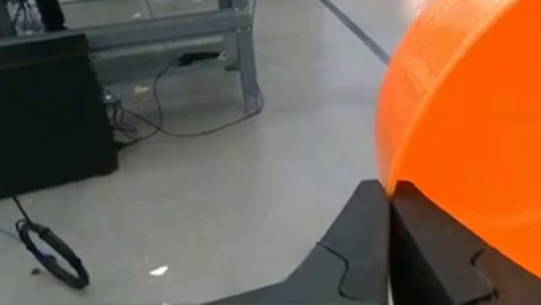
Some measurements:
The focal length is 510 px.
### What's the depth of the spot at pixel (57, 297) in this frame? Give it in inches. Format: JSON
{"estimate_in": 73.2}

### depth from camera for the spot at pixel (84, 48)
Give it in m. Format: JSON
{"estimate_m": 2.192}

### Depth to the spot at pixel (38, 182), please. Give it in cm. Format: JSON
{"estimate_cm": 237.6}

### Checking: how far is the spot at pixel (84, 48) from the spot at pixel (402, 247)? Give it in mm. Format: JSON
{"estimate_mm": 2288}

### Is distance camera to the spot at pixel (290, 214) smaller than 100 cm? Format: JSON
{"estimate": false}

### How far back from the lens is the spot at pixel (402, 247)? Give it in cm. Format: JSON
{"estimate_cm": 8.4}

